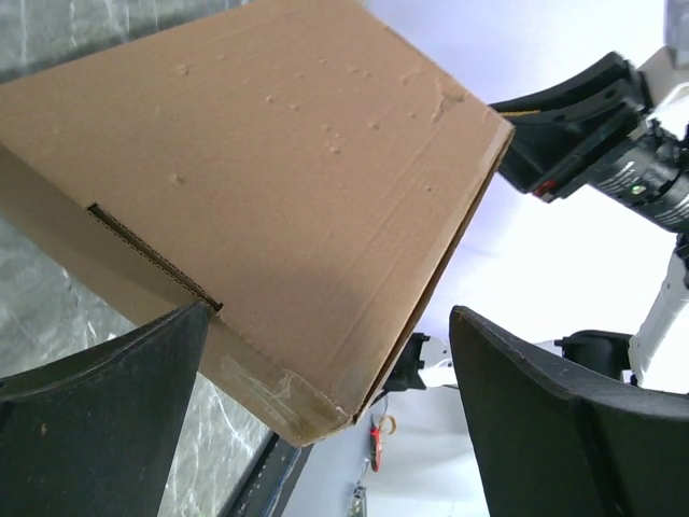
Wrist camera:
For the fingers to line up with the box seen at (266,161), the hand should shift 3.1 cm left.
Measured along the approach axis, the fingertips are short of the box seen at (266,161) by 8.0 cm.
